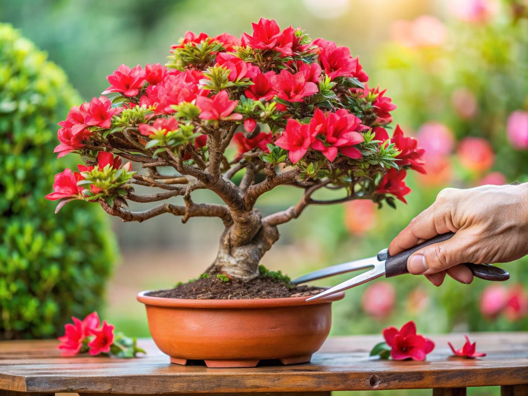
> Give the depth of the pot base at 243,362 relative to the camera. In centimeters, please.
About 78.5 cm
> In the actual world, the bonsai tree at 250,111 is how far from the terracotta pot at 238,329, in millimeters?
About 206 mm
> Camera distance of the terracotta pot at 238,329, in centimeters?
About 77.4 cm
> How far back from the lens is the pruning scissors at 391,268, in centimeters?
About 80.1 cm
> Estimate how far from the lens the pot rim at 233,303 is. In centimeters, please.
About 76.5 cm
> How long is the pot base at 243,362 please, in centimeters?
About 13.5 cm
